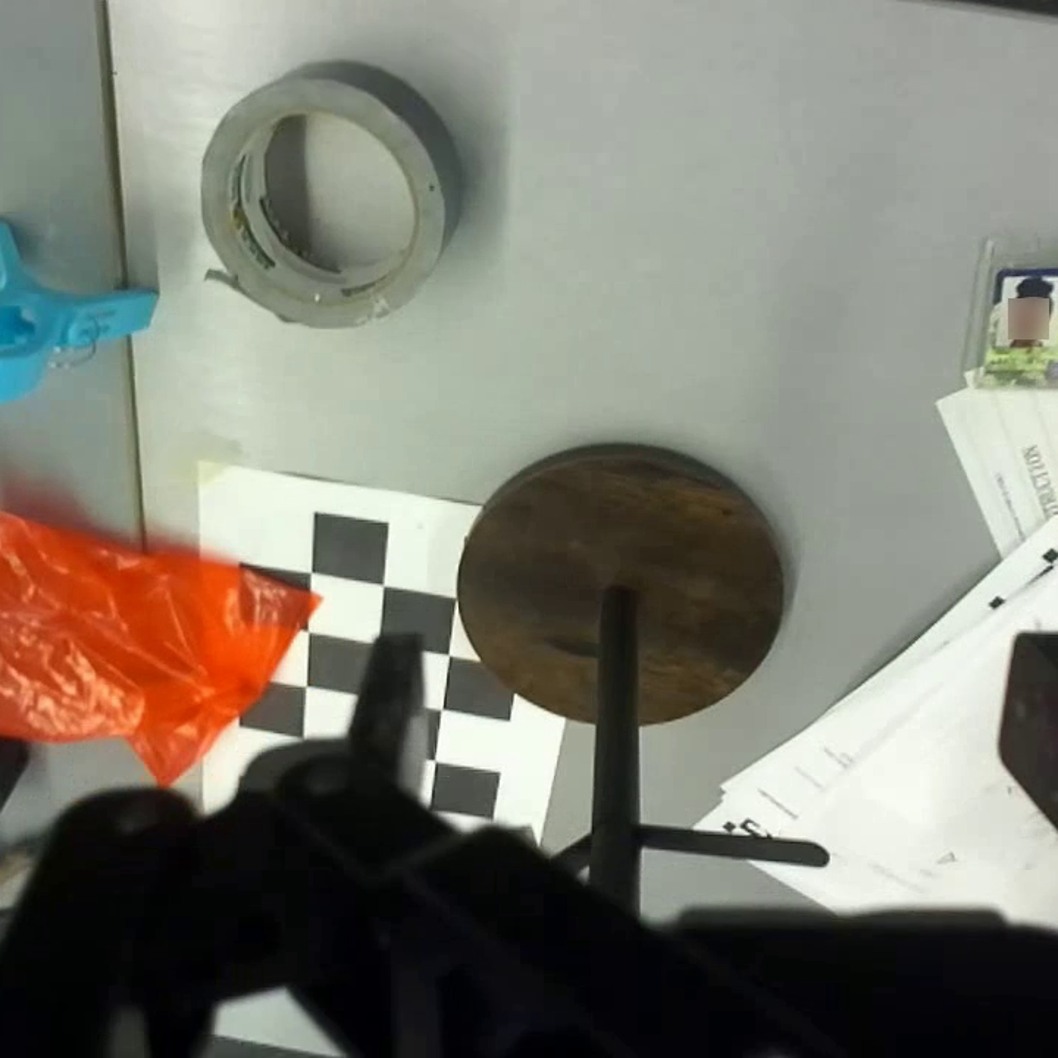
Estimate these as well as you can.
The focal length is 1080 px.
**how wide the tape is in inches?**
~4.2 inches

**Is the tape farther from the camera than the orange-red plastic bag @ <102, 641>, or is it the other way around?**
the orange-red plastic bag

